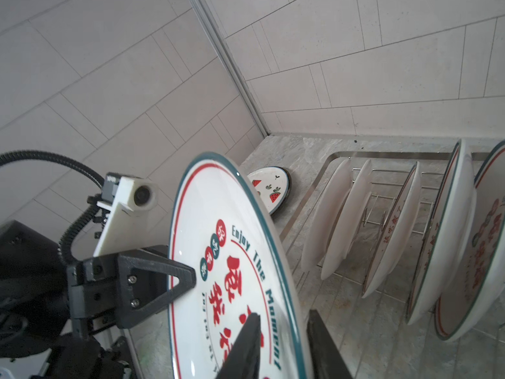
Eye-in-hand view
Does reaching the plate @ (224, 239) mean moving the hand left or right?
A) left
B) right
A) left
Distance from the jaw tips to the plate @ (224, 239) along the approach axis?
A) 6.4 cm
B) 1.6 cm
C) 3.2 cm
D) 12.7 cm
A) 6.4 cm
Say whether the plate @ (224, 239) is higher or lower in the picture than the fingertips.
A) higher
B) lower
A) higher
